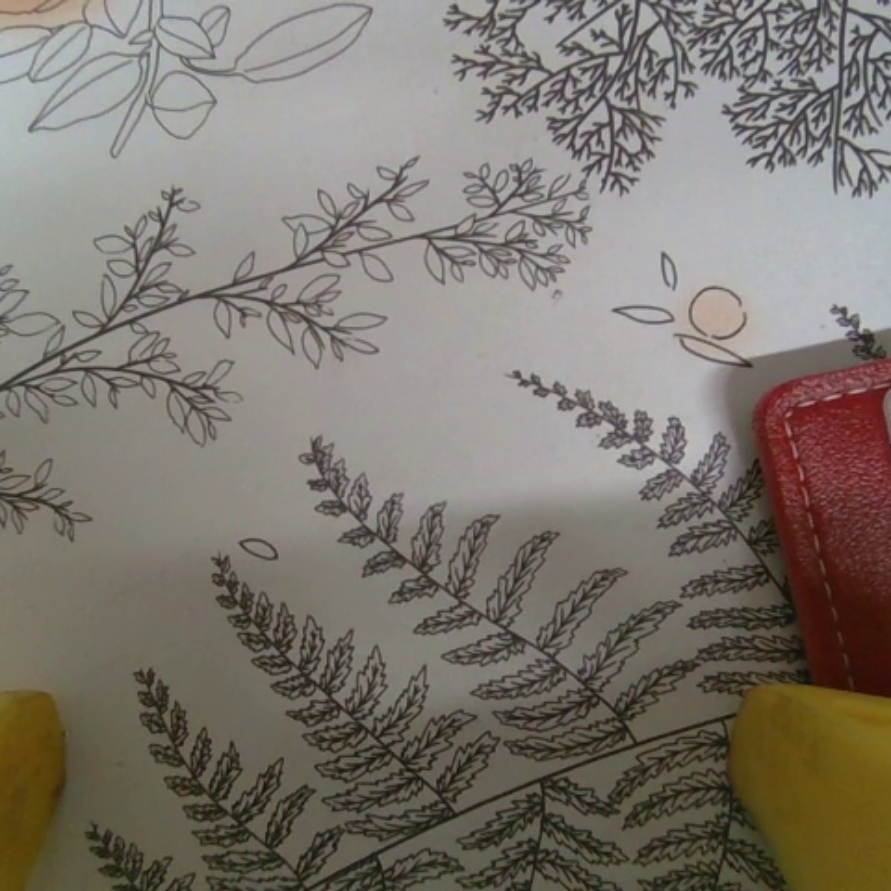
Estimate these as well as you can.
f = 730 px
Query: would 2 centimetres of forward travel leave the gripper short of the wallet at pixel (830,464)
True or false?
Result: false
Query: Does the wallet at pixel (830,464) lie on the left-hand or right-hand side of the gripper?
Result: right
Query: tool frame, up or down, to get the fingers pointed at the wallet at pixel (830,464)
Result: up
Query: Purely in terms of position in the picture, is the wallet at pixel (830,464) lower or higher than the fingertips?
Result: higher
